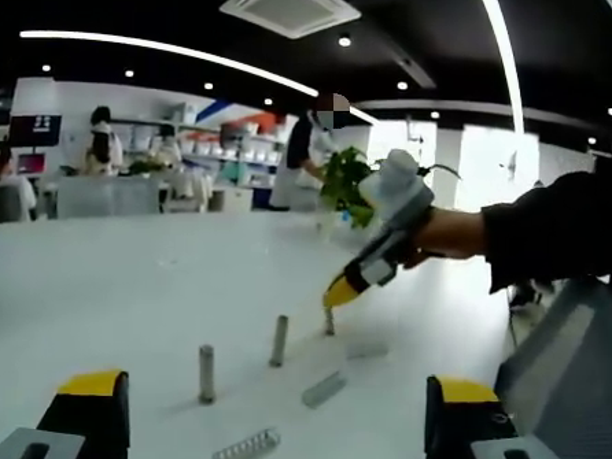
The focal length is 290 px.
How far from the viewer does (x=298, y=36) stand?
2.604 metres

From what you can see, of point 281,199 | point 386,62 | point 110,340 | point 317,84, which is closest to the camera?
point 110,340

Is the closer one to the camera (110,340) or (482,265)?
(110,340)

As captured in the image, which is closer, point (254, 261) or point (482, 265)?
point (254, 261)

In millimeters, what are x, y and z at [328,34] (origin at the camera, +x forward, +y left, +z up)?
(3063, -329, 2447)

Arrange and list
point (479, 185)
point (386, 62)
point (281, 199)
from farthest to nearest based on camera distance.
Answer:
point (479, 185) > point (386, 62) > point (281, 199)

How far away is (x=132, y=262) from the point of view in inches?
20.30

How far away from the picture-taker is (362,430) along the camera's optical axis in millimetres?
204

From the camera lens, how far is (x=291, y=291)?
50.9 cm

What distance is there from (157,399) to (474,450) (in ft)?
0.809

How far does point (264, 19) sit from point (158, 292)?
283.2 centimetres

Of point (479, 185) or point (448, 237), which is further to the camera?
point (479, 185)

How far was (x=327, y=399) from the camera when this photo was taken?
0.799 feet

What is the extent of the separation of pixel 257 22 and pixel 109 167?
1957mm

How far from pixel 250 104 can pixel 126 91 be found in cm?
233.5

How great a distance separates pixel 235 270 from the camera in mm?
570

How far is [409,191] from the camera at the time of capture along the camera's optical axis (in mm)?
297

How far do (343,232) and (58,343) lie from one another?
3.511 ft

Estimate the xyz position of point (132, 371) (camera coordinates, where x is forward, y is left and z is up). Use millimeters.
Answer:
(223, 168, -139)

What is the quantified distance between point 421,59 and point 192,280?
4.125m

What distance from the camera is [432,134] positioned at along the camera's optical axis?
4770 millimetres

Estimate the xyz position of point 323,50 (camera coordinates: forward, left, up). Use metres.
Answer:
(3.510, -0.282, 2.508)

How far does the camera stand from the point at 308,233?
1.065 m
